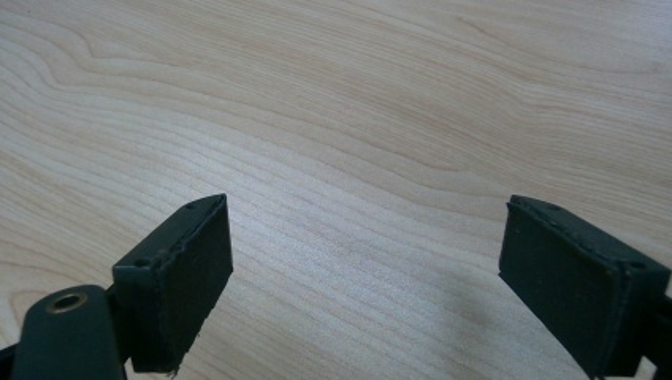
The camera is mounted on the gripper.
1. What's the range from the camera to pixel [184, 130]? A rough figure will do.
About 17 centimetres
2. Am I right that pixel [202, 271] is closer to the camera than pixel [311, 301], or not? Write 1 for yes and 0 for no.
1
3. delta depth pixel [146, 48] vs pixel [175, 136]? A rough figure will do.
About 4 centimetres
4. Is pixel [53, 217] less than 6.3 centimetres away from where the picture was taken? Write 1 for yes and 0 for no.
0
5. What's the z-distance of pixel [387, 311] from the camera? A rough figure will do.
About 12 centimetres
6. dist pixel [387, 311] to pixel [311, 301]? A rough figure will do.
About 3 centimetres
